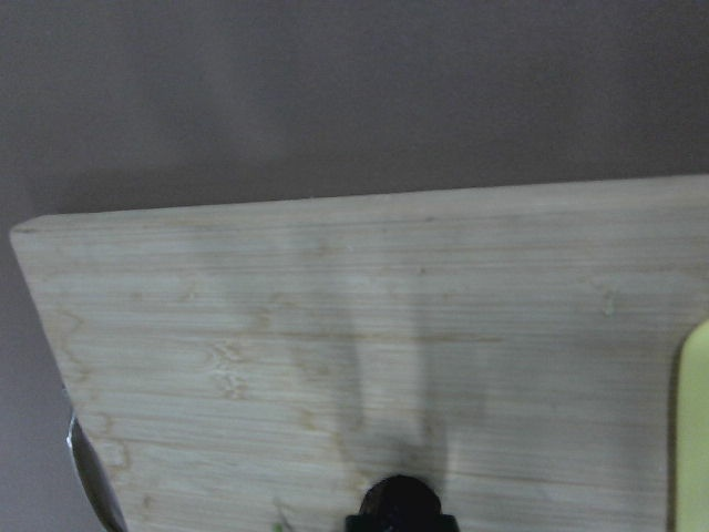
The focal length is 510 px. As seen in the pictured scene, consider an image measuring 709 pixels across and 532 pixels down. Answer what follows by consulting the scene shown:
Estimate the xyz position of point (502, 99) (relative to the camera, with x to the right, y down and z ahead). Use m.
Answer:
(0.038, -0.043, 0.134)

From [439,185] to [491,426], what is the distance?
0.236ft

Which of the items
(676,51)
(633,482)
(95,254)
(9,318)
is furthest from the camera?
(9,318)

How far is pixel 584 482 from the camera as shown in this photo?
0.15 m

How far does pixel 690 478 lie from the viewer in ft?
0.44

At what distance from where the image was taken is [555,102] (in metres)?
0.13

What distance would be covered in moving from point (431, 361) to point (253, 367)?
0.06m

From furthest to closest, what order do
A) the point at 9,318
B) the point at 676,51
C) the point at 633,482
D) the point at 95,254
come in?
the point at 9,318 → the point at 95,254 → the point at 633,482 → the point at 676,51

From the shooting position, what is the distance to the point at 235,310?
159 millimetres

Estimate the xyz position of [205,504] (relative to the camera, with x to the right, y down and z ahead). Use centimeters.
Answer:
(-5.8, 9.2, 19.6)

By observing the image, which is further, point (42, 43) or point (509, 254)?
point (42, 43)

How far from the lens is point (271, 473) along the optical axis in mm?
180

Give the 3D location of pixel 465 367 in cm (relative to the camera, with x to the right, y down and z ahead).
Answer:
(3.1, 2.9, 14.6)

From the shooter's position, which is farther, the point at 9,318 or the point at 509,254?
the point at 9,318

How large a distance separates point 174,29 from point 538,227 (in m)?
0.12

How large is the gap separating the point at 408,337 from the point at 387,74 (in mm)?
73

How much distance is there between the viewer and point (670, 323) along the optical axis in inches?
4.99

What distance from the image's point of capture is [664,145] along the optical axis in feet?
0.42

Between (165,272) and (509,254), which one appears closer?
(509,254)

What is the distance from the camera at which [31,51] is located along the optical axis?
0.17 m

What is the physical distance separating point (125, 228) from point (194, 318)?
1.38 inches

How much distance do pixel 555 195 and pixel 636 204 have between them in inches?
0.71

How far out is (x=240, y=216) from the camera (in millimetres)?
150
